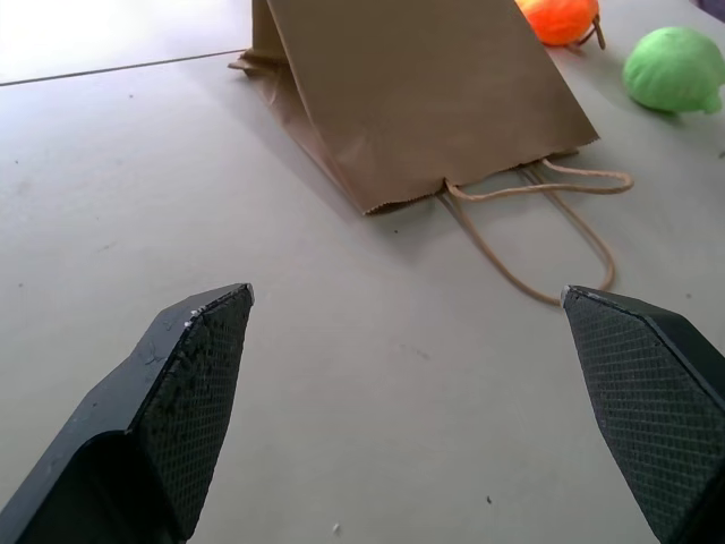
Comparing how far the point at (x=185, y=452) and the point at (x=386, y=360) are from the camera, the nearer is the point at (x=185, y=452).
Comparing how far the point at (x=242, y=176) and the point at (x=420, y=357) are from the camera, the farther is the point at (x=242, y=176).
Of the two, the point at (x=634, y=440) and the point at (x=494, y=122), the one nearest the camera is the point at (x=634, y=440).
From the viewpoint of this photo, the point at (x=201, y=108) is 10.7 in away.
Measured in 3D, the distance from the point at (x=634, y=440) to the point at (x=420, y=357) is 4.9 in.
